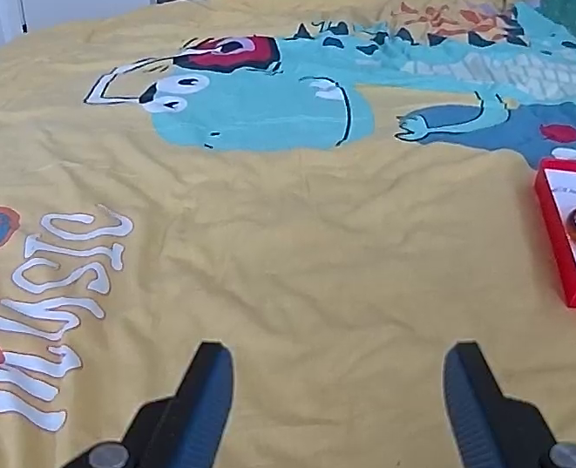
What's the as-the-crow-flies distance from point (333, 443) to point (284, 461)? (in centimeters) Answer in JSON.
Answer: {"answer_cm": 3.6}
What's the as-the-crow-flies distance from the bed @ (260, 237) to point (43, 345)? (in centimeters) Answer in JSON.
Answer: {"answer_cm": 23.9}
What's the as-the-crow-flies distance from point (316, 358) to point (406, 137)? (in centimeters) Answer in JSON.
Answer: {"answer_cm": 37.3}
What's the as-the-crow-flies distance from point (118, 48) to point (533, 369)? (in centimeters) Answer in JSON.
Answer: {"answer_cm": 99.9}
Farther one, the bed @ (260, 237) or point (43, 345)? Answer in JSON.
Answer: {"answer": "bed @ (260, 237)"}
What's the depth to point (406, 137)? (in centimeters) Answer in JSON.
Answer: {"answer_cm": 67.8}
